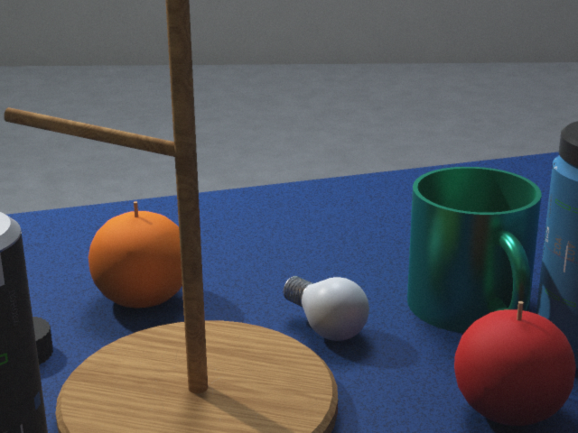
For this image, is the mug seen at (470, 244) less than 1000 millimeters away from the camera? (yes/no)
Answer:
Yes
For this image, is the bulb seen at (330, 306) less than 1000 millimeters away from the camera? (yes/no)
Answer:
Yes
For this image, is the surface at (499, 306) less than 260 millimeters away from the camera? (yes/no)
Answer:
No
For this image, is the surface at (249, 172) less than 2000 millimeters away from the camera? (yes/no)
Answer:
No
